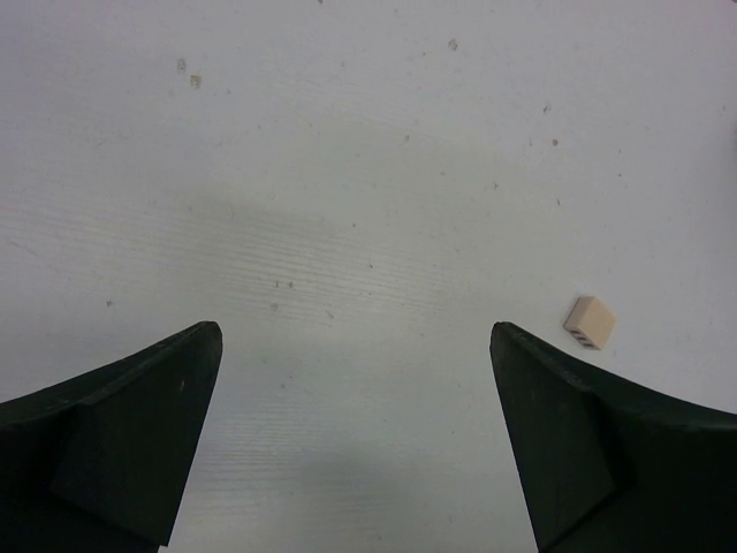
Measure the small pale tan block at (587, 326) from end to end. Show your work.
Physical span ~ 3.8 cm
Opposite edges: (579, 343), (601, 303)
Span in pixels = sqrt((601 - 579)**2 + (343 - 303)**2) = 46 px
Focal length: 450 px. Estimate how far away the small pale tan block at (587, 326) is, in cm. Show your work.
Distance = focal length * physical span / span in pixels = 450 * 3.8 / 46 = 37.2 cm
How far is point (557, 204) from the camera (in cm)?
35.4
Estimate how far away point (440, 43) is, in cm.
32.2
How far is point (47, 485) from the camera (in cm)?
8.0
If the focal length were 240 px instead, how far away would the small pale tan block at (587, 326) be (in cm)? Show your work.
Distance = focal length * physical span / span in pixels = 240 * 3.8 / 46 = 19.8 cm
